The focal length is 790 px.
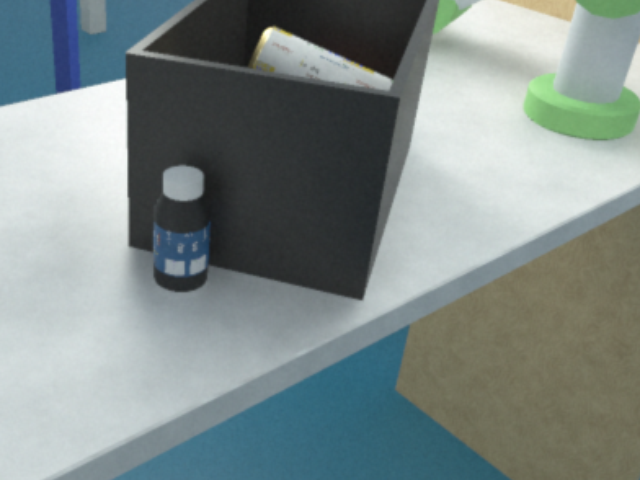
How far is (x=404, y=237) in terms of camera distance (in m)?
0.72

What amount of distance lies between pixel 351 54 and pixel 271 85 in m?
0.30

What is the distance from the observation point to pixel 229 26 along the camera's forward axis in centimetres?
78.1

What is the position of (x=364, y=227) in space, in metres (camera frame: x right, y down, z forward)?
(0.032, -0.009, 0.598)

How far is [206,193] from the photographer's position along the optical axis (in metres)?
0.61

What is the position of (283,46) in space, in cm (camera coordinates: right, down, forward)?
(-3.1, -16.1, 66.4)

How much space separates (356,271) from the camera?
61.9 cm

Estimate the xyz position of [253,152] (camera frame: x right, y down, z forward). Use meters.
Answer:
(-0.049, -0.065, 0.585)

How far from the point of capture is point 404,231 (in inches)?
28.72

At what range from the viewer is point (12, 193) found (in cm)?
70.6

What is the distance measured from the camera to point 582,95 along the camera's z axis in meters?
0.94

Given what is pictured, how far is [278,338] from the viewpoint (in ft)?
1.90

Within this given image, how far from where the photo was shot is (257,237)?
62.3cm
